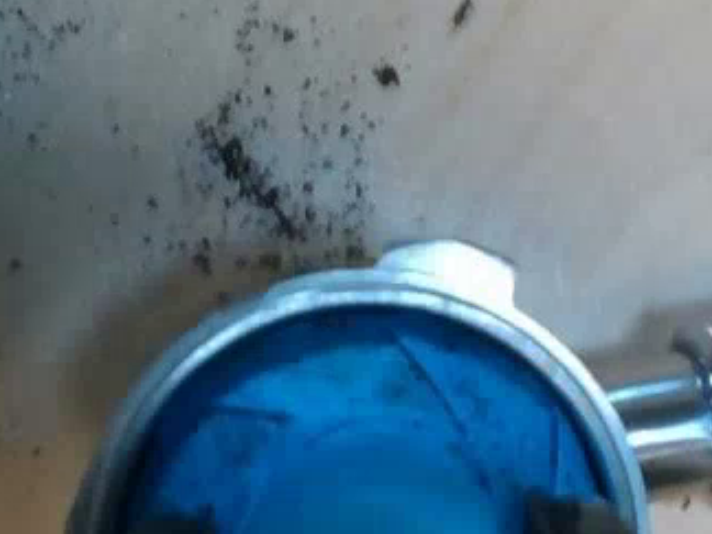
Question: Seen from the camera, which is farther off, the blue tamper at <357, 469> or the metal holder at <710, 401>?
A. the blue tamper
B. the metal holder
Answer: B

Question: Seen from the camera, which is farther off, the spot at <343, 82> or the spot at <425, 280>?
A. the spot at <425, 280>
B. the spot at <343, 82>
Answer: B

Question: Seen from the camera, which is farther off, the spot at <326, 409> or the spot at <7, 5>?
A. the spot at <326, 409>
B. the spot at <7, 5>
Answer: B

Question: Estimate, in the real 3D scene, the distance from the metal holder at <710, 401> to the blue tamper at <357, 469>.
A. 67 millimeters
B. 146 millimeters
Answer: A

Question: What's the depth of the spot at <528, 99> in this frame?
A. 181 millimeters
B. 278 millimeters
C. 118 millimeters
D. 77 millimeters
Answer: A

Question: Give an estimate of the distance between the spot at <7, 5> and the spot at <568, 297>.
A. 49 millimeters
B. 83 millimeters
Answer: B

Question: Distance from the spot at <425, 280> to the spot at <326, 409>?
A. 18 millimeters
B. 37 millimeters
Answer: A

